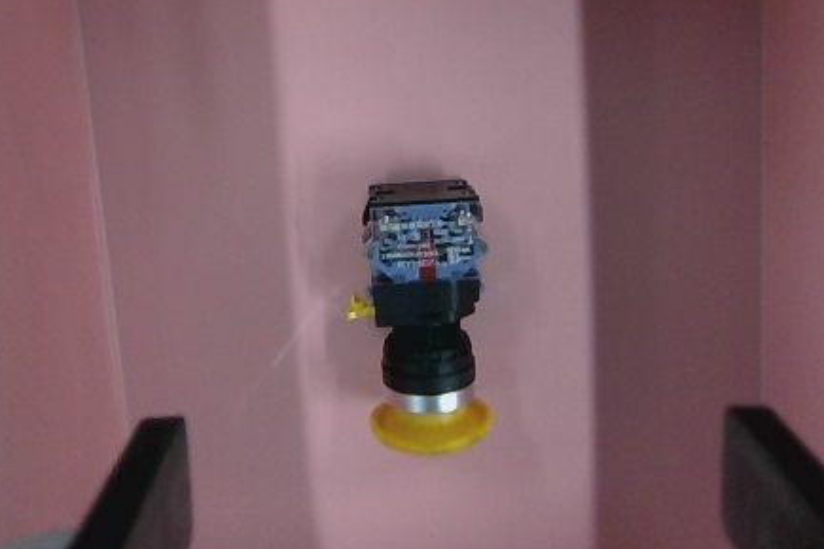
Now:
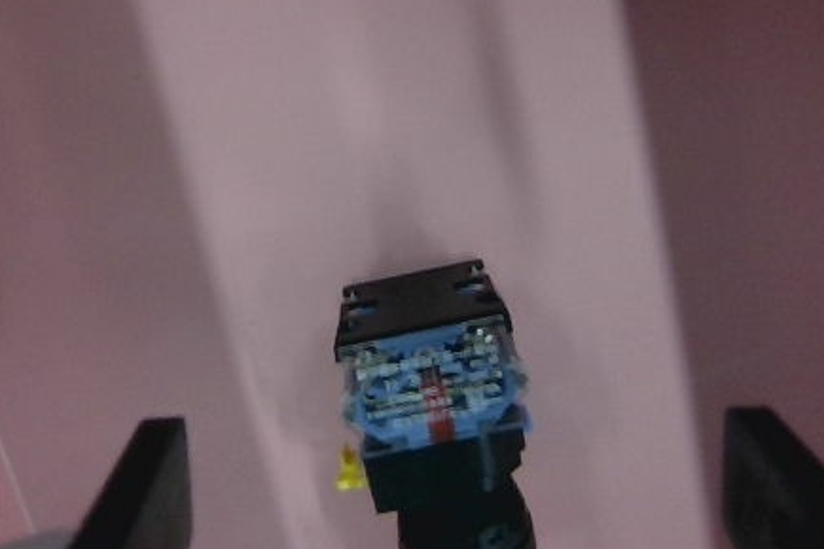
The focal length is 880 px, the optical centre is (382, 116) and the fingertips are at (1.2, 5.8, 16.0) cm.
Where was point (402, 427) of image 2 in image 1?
[402, 267]
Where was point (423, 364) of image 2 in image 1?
[423, 226]
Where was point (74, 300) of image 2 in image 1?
[183, 168]
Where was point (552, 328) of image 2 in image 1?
[505, 235]
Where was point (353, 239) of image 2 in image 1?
[381, 151]
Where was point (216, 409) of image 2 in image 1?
[266, 264]
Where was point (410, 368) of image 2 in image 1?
[414, 227]
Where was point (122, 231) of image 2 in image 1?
[226, 123]
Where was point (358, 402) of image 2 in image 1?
[377, 247]
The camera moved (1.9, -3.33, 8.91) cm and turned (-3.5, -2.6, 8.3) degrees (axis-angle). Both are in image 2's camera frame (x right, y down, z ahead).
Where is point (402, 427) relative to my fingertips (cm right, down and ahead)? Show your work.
Same point in image 1: (402, 267)
Lens distortion: small
With the camera's turn undone = (402, 267) rotated by (3.5, 2.6, -8.3) degrees = (459, 205)
Shift in y = 205 − 427 = -222 px
Pixels from centre = 205 − 116 = 89 px
Depth = (focal length × move down − pixels from centre × move ahead) / shift = (880 × (-3.33) − 89 × 8.91) / (-222) = (-2930.4 − 792.99) / (-222) = -3723.39 / (-222) = 16.8 cm
Right of the camera = (x − centre x) × depth / focal length = (402 − 382) × 16.8 / 880 = 0.4 cm
Down from the camera = (y − centre y) × depth / focal length = (427 − 116) × 16.8 / 880 = 5.9 cm
Offset = (right, down, depth) − fingertips = (0.4, 5.9, 16.8) − (1.2, 5.8, 16.0) = (-0.8, 0.1, 0.8) cm
If I closed now, would that point be between the fingertips? maybe
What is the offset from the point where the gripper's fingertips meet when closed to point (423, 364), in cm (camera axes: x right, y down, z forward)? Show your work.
Same point in image 1: (423, 226)
Lens distortion: small
With the camera's turn undone = (423, 226) rotated by (3.5, 2.6, -8.3) degrees = (474, 162)
Shift in y = 162 − 364 = -202 px
Pixels from centre = 162 − 116 = 46 px
Depth = (focal length × move down − pixels from centre × move ahead) / shift = (880 × (-3.33) − 46 × 8.91) / (-202) = (-2930.4 − 409.86) / (-202) = -3340.26 / (-202) = 16.5 cm
Right of the camera = (x − centre x) × depth / focal length = (423 − 382) × 16.5 / 880 = 0.8 cm
Down from the camera = (y − centre y) × depth / focal length = (364 − 116) × 16.5 / 880 = 4.7 cm
Offset = (right, down, depth) − fingertips = (0.8, 4.7, 16.5) − (1.2, 5.8, 16.0) = (-0.4, -1.1, 0.5) cm
If I closed now, would that point be between the fingertips? maybe
